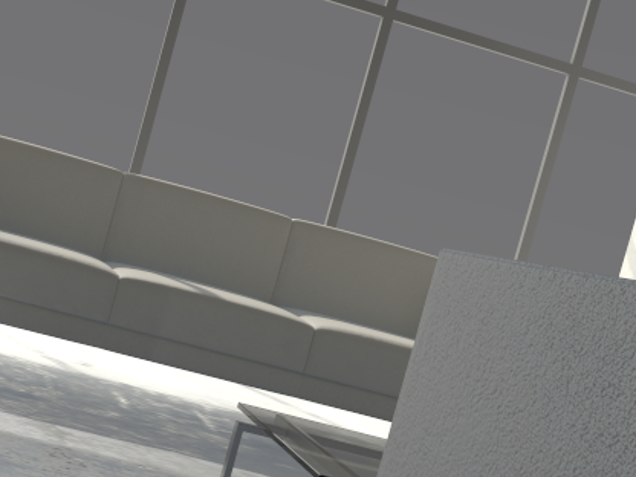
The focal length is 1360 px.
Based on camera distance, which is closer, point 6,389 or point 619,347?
point 619,347

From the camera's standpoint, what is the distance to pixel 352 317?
4440 millimetres

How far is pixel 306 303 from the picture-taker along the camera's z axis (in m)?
4.40

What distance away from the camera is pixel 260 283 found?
4.36 metres

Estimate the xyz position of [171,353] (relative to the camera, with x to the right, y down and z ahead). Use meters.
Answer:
(-0.40, 0.32, 3.70)

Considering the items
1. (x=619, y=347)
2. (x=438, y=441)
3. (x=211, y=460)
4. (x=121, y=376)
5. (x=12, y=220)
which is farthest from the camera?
(x=121, y=376)

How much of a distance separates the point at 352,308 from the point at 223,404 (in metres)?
0.53

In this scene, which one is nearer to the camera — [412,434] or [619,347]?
[619,347]

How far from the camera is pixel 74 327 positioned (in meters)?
3.63

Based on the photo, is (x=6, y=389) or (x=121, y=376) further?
(x=121, y=376)

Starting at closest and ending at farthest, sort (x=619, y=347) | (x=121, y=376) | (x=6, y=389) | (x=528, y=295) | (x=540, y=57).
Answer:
(x=619, y=347)
(x=528, y=295)
(x=6, y=389)
(x=121, y=376)
(x=540, y=57)

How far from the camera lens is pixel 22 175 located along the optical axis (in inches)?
163

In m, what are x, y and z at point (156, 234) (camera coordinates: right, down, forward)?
(-0.51, -0.01, 4.27)

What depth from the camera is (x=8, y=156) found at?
13.6 feet

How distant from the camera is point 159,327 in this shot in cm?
367

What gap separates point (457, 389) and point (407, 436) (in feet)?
0.46

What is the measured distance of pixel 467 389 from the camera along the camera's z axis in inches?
60.6

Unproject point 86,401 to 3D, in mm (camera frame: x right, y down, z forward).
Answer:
(-635, 447, 3669)

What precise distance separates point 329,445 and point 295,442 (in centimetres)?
12

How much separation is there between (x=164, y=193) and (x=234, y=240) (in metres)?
0.27

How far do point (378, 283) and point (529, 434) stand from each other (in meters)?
3.09

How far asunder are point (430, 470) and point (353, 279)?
2858 mm

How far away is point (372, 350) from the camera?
383 cm
